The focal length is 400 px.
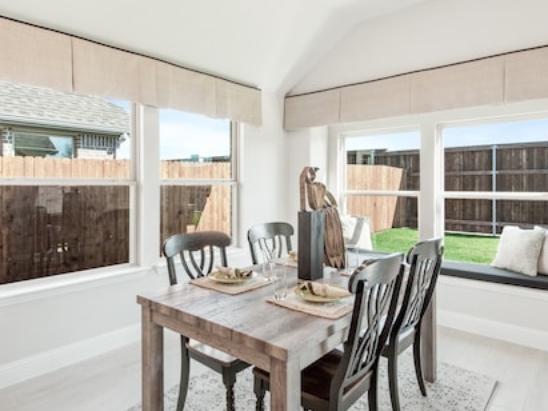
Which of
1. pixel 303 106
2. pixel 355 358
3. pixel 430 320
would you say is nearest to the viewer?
pixel 355 358

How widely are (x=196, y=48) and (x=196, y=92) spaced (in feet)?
1.25

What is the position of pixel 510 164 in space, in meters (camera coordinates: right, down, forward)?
(2.15, -0.37, 3.55)

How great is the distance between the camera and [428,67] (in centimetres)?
353

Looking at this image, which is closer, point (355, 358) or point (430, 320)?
point (355, 358)

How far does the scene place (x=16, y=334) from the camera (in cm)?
272

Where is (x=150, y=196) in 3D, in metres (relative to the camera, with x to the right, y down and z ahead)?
(-1.05, -0.08, 3.43)

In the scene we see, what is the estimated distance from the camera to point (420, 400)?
2404mm

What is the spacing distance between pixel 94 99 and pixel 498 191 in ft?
11.7

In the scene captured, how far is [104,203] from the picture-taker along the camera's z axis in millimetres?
3256

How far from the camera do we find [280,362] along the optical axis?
1.41m

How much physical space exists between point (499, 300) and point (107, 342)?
10.4 ft

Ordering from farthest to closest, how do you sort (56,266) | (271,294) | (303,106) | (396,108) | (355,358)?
(303,106)
(396,108)
(56,266)
(271,294)
(355,358)

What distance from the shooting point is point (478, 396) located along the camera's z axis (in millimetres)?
2424

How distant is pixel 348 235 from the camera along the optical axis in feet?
14.2

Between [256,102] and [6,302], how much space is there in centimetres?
277

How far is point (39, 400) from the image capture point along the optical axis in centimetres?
249

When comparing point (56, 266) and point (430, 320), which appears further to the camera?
point (56, 266)

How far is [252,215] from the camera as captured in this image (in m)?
4.31

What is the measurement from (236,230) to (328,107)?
163cm

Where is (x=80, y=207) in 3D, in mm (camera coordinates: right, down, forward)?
(-1489, 9, 3124)

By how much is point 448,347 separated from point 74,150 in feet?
10.7

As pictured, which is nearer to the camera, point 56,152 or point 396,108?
point 56,152
